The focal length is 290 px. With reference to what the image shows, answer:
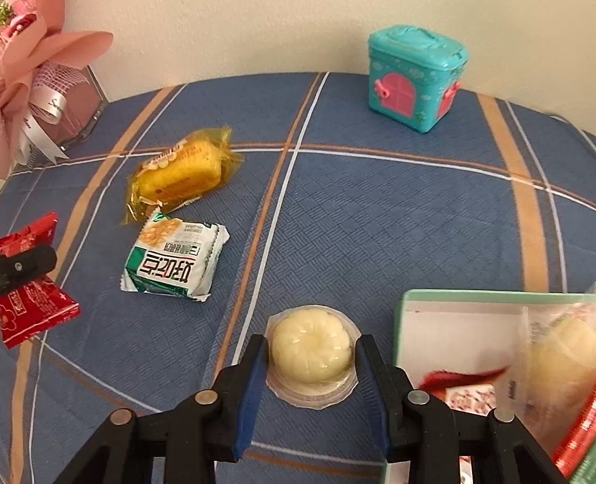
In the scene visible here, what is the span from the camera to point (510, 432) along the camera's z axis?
0.155 ft

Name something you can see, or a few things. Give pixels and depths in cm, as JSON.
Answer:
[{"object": "yellow cake packet", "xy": [180, 173], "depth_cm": 20.8}]

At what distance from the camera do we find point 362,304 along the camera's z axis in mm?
175

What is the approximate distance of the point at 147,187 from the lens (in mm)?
207

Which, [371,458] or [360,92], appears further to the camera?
[360,92]

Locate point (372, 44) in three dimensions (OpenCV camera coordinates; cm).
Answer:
(6.3, -17.5, 20.7)

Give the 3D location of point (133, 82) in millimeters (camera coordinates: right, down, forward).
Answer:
(-264, -262, 365)

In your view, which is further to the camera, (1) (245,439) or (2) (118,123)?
(2) (118,123)

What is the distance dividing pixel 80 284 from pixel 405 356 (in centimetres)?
27.2

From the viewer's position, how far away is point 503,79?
25.6 cm

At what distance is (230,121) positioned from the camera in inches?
11.27

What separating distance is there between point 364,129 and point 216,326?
0.694 feet

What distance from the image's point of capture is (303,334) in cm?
9.6

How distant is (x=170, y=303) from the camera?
192mm

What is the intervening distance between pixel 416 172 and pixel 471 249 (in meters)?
0.08

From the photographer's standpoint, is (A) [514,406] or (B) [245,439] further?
(A) [514,406]

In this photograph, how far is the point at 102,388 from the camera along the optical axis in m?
0.16

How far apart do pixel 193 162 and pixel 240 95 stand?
15.6 cm
